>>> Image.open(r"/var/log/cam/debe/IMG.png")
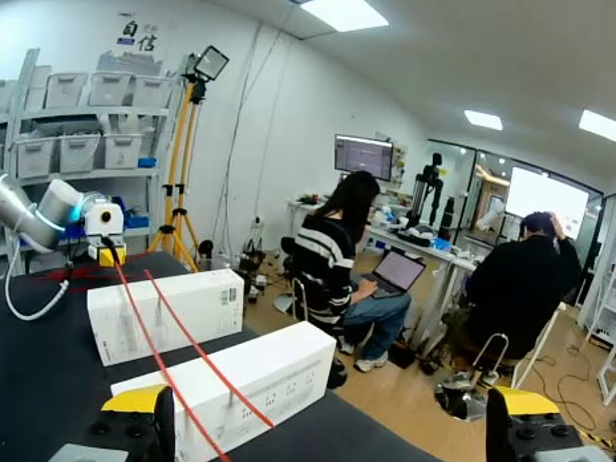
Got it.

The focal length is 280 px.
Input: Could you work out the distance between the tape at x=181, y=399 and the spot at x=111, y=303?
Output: The actual distance between the tape at x=181, y=399 and the spot at x=111, y=303 is close to 0.22 m.
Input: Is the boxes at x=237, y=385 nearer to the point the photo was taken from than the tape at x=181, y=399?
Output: Nope
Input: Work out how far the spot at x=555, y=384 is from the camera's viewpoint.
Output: Measured from the camera, the spot at x=555, y=384 is 1.34 m away.
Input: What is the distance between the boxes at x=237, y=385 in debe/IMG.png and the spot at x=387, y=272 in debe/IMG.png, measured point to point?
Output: The straight-line distance between the boxes at x=237, y=385 in debe/IMG.png and the spot at x=387, y=272 in debe/IMG.png is 1.43 m.
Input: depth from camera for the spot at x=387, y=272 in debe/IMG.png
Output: Looking through the camera, the spot at x=387, y=272 in debe/IMG.png is about 1.57 m away.
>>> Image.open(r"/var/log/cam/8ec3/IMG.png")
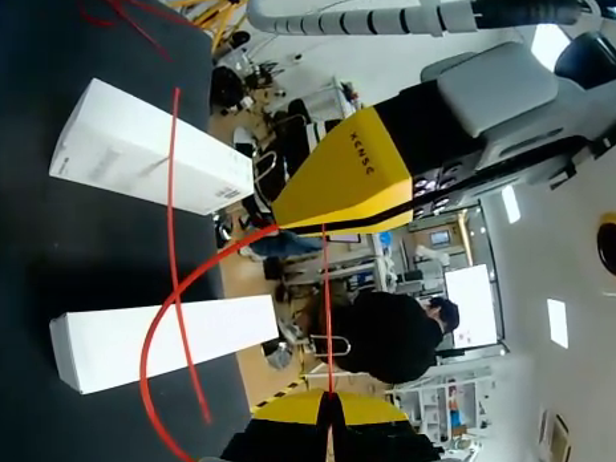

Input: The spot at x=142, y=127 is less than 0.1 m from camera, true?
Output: Nope
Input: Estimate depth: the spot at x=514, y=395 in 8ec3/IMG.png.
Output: The range from the camera to the spot at x=514, y=395 in 8ec3/IMG.png is 2.92 m.
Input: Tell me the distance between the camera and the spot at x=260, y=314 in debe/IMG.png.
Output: Along the camera's viewing axis, the spot at x=260, y=314 in debe/IMG.png is 2.03 m out.
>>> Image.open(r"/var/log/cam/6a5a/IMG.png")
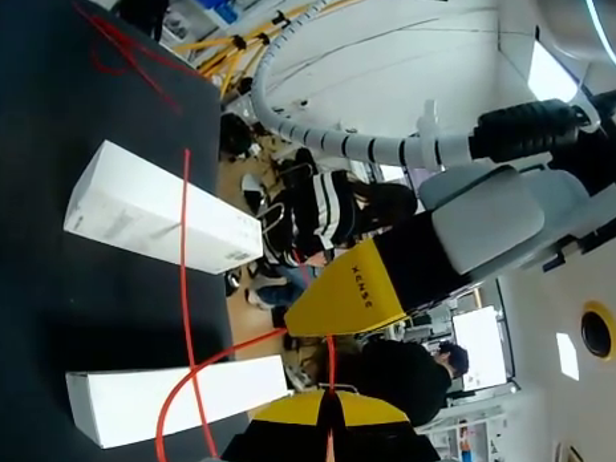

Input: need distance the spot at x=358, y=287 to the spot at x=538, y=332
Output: The estimated distance from the spot at x=538, y=332 to the spot at x=358, y=287 is 4.68 m.
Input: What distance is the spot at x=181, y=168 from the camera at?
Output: From the look of it, the spot at x=181, y=168 is 0.47 m from the camera.
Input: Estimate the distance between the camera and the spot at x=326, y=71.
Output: From where the picture was taken, the spot at x=326, y=71 is about 2.36 m away.
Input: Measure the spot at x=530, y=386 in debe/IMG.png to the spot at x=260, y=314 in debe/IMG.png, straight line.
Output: A string stretched from the spot at x=530, y=386 in debe/IMG.png to the spot at x=260, y=314 in debe/IMG.png would measure 2.19 m.
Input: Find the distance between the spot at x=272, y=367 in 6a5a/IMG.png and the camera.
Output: Looking through the camera, the spot at x=272, y=367 in 6a5a/IMG.png is about 0.35 m away.
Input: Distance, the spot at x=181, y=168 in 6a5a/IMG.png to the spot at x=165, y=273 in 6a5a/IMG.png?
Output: The actual distance between the spot at x=181, y=168 in 6a5a/IMG.png and the spot at x=165, y=273 in 6a5a/IMG.png is close to 0.21 m.
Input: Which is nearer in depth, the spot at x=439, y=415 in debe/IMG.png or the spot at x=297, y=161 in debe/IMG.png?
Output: Comparing the spot at x=439, y=415 in debe/IMG.png and the spot at x=297, y=161 in debe/IMG.png, the smaller distance from the camera belongs to the spot at x=439, y=415 in debe/IMG.png.
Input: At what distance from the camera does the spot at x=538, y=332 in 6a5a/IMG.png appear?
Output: From the look of it, the spot at x=538, y=332 in 6a5a/IMG.png is 2.94 m from the camera.
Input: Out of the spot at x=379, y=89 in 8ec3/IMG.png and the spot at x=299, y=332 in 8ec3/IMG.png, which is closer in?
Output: Checking the spot at x=379, y=89 in 8ec3/IMG.png against the spot at x=299, y=332 in 8ec3/IMG.png, the one with less depth is the spot at x=299, y=332 in 8ec3/IMG.png.
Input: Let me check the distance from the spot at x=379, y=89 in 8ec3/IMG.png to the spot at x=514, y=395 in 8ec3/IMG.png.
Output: The estimated distance from the spot at x=514, y=395 in 8ec3/IMG.png to the spot at x=379, y=89 in 8ec3/IMG.png is 4.93 m.
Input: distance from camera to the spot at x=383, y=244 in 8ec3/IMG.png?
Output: The spot at x=383, y=244 in 8ec3/IMG.png sits 1.84 m from the camera.
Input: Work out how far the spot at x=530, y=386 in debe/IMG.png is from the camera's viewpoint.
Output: From where the picture was taken, the spot at x=530, y=386 in debe/IMG.png is about 1.35 m away.
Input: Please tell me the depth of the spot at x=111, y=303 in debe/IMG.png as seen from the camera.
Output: Looking through the camera, the spot at x=111, y=303 in debe/IMG.png is about 0.33 m away.
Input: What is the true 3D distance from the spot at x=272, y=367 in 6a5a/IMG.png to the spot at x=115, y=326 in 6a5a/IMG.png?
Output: The direct distance between the spot at x=272, y=367 in 6a5a/IMG.png and the spot at x=115, y=326 in 6a5a/IMG.png works out to 0.22 m.
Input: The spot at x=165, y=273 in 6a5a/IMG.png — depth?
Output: The spot at x=165, y=273 in 6a5a/IMG.png appears at a camera distance of 0.37 m.
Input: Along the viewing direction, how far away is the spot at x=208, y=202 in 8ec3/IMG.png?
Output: From the look of it, the spot at x=208, y=202 in 8ec3/IMG.png is 0.41 m from the camera.
